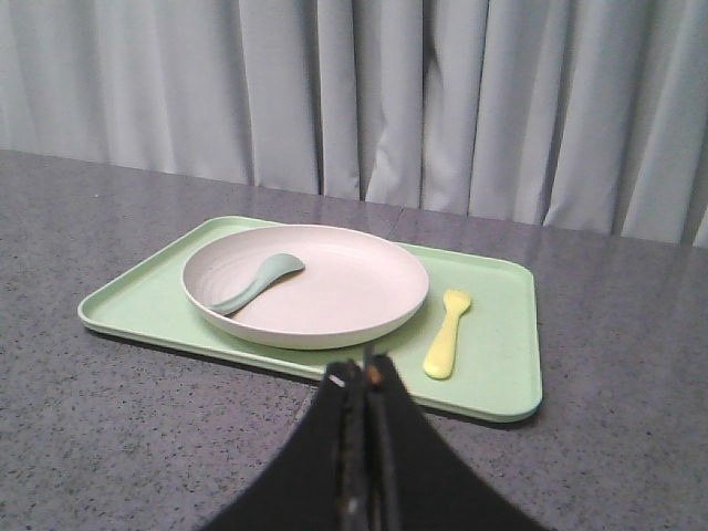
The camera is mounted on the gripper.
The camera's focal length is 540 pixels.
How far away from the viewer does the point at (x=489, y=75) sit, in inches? 27.6 inches.
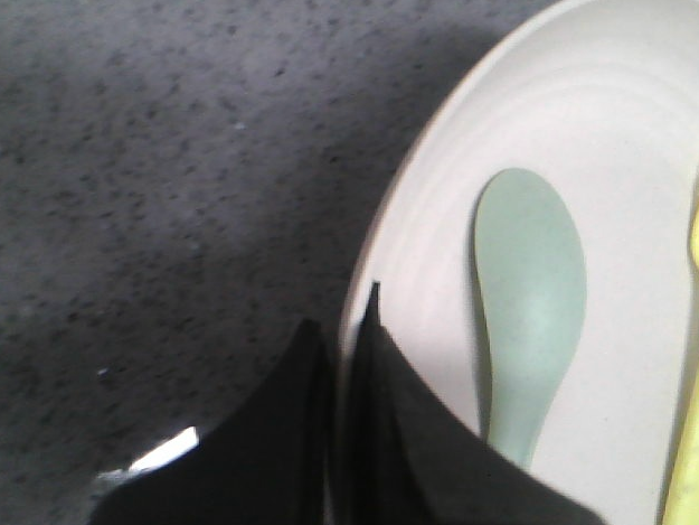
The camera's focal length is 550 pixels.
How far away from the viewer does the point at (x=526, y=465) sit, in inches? 7.3 inches.
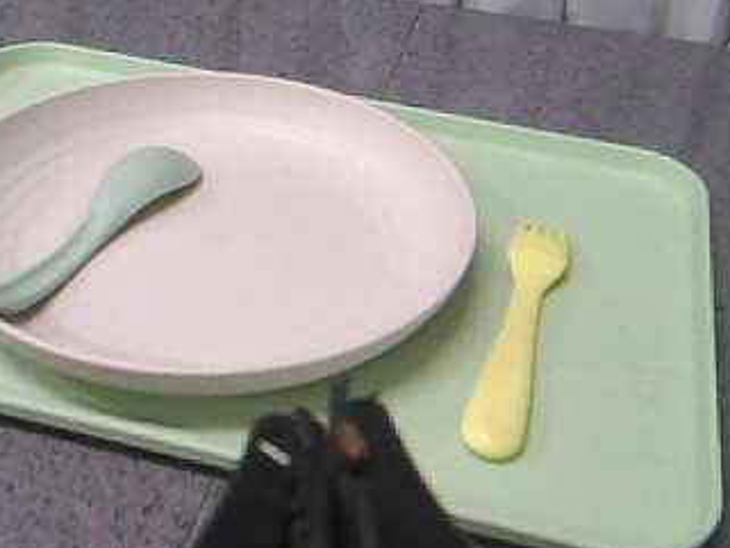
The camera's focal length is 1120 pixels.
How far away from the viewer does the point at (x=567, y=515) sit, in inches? 15.0 inches.
